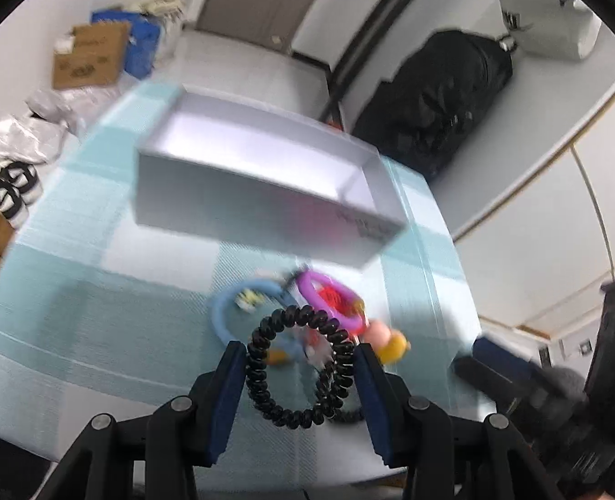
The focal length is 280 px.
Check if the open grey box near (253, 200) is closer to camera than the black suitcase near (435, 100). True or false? true
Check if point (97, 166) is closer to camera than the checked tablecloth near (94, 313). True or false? false
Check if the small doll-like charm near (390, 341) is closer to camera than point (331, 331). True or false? false
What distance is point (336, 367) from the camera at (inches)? 4
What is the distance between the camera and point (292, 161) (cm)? 25
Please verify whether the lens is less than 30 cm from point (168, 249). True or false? true
